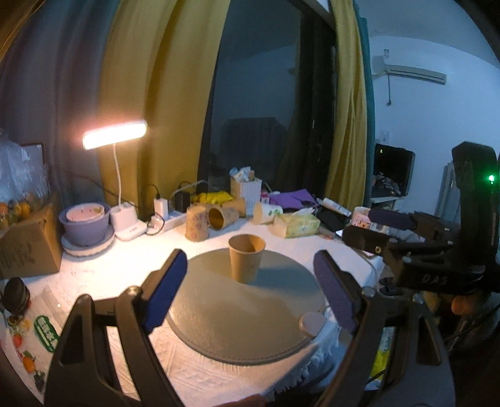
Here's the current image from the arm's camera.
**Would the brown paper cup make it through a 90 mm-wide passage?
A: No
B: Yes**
B: Yes

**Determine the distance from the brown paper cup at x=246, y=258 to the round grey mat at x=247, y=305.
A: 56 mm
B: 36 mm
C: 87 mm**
C: 87 mm

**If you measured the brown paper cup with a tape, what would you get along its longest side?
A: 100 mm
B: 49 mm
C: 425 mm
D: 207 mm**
A: 100 mm

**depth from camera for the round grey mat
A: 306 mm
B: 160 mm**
A: 306 mm

